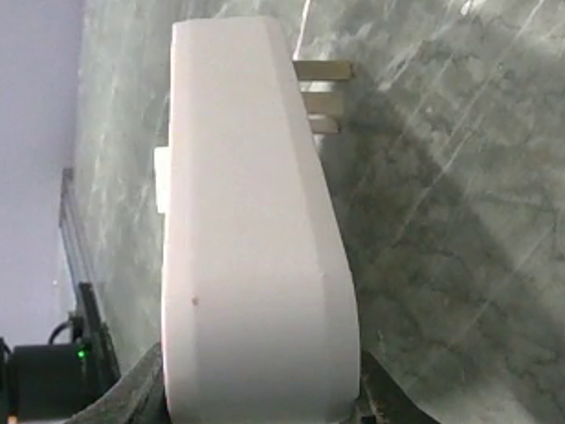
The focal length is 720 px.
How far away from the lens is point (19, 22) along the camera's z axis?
70.2 cm

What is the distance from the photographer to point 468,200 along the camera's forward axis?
0.160 m

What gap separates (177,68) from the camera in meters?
0.179

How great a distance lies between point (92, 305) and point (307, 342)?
52.7 centimetres

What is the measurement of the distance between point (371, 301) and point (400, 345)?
0.70 inches

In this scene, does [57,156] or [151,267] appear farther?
[57,156]

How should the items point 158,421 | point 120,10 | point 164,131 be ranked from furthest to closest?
point 120,10 > point 164,131 > point 158,421

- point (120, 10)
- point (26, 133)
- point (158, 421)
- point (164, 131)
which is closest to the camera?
point (158, 421)

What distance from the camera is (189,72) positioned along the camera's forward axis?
0.174 m

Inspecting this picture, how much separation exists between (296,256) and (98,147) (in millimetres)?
532

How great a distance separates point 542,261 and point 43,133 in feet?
2.284

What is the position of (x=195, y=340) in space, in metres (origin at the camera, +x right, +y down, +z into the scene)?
(-0.013, 0.020, 0.109)

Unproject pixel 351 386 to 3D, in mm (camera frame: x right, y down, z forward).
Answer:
(11, 27, 110)

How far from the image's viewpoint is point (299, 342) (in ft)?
0.357

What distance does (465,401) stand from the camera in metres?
0.157

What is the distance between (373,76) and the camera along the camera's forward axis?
0.201 metres

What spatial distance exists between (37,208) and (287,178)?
2.356 ft

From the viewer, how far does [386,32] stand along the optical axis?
0.195m

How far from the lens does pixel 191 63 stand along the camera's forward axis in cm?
17.9

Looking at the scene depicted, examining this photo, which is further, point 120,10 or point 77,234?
point 77,234

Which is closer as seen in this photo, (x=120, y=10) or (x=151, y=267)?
(x=151, y=267)

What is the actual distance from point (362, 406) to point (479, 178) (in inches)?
2.66

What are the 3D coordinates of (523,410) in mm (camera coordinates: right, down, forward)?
(48, 40, 140)
